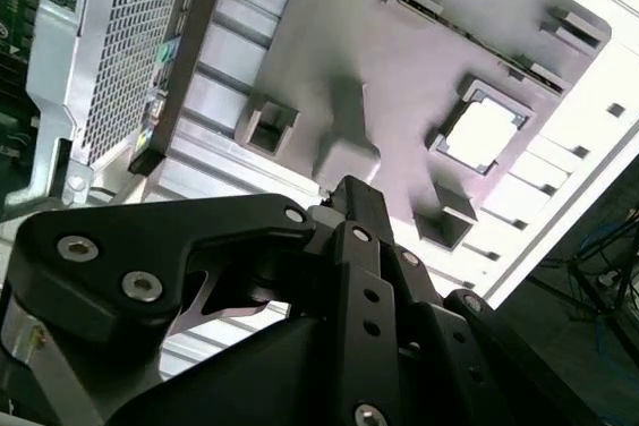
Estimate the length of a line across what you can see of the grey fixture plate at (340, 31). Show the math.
Real size ≈ 21.6 cm
Edge pixels: (285, 12), (539, 130)
Size in pixels = √((539 - 285)² + (130 - 12)²) = 280 px
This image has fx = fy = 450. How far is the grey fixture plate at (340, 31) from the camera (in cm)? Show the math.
Depth = focal length · real size / size in pixels = 450 · 21.6 / 280 = 34.7 cm
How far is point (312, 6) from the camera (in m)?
0.317
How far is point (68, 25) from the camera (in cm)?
17.6
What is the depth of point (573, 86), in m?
0.343
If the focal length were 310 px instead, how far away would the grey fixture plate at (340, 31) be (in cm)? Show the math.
Depth = focal length · real size / size in pixels = 310 · 21.6 / 280 = 23.9 cm
